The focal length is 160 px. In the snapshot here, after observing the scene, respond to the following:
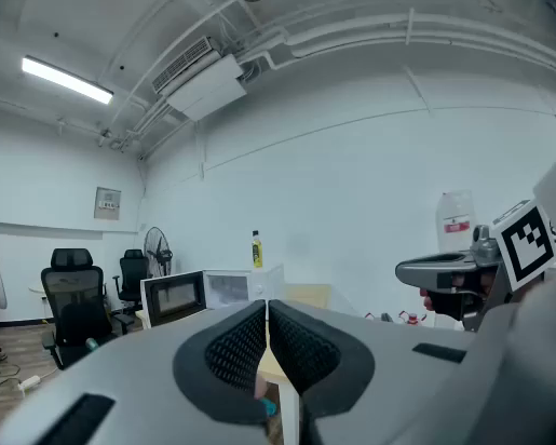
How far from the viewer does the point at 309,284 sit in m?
1.328

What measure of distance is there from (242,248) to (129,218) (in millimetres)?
2430

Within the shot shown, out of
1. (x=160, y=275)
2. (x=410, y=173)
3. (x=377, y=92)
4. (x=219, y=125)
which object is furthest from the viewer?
(x=219, y=125)

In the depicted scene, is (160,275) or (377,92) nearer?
(377,92)

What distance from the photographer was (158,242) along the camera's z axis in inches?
65.91

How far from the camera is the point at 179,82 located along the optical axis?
124.3 cm

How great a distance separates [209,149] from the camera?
195.2cm

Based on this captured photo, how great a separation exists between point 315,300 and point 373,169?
1121 millimetres

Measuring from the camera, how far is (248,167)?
5.535 ft

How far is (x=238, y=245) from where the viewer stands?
1.642 meters

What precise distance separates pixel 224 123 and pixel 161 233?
1.636 meters

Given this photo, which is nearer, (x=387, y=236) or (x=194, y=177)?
(x=387, y=236)

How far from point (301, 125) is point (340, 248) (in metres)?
1.237

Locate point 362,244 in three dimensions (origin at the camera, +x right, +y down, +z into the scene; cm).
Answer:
(67.0, 17.5, 122.9)

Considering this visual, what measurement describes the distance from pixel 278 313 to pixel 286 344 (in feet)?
0.063

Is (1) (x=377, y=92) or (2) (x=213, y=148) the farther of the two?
(2) (x=213, y=148)

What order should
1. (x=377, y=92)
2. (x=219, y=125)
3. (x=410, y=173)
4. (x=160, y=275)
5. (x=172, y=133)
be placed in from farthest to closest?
(x=172, y=133) → (x=219, y=125) → (x=160, y=275) → (x=377, y=92) → (x=410, y=173)

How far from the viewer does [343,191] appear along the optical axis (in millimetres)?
1319

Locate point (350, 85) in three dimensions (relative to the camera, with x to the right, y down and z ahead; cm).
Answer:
(78.4, -141.8, 134.9)

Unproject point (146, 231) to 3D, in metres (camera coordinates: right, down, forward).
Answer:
(-2.320, 0.168, 2.362)

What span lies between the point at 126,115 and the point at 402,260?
3838 mm

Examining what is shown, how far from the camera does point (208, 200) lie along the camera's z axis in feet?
6.087

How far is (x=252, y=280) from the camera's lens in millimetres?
752
